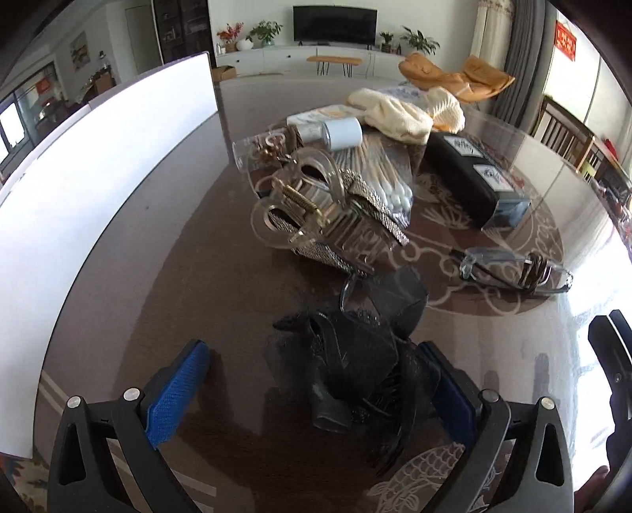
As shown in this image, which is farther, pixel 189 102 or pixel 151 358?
pixel 189 102

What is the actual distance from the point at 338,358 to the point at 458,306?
0.09 m

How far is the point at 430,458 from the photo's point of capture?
0.272 ft

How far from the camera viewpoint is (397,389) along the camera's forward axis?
0.276ft

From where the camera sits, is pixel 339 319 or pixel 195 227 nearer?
pixel 339 319

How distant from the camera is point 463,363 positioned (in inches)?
4.28

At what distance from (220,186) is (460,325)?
203 millimetres

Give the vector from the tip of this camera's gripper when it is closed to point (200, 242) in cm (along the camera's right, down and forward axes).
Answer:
(-7.4, -5.6, 2.2)

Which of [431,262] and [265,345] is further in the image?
[431,262]

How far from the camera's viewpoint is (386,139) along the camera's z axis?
203 millimetres

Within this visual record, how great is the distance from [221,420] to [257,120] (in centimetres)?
31.1

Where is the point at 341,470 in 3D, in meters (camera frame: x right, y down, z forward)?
(0.015, 0.090, 0.085)

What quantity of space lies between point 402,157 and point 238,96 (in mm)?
331

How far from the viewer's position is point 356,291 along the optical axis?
13.2 cm

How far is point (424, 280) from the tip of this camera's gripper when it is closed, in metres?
0.08

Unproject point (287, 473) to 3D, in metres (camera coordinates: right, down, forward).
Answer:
(-0.010, 0.091, 0.084)

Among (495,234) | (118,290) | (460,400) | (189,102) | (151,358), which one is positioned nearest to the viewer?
(460,400)

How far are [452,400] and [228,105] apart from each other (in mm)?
430

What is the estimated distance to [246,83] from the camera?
388 mm

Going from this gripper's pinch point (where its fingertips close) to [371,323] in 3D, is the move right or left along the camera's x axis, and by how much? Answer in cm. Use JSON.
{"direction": "right", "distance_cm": 2.3}

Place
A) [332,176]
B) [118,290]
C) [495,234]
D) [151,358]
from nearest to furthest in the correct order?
[332,176], [151,358], [118,290], [495,234]

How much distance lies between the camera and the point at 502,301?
5.00 inches

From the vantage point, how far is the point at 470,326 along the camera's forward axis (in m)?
0.12

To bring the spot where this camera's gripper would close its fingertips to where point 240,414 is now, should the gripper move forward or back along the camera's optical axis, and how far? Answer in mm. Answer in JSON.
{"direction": "back", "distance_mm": 31}

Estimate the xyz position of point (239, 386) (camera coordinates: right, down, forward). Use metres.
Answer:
(-0.034, 0.054, 0.106)

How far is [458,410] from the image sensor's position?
0.06 meters

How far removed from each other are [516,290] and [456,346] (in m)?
0.08
